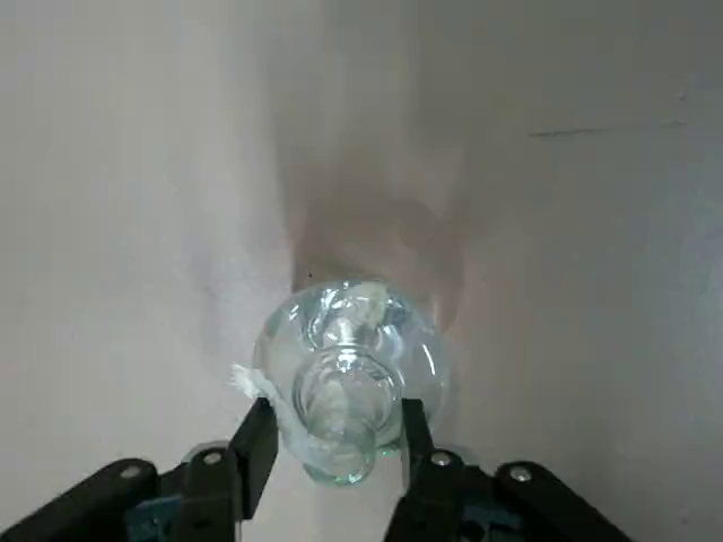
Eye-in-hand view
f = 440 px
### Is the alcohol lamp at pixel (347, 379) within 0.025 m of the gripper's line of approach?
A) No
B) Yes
B)

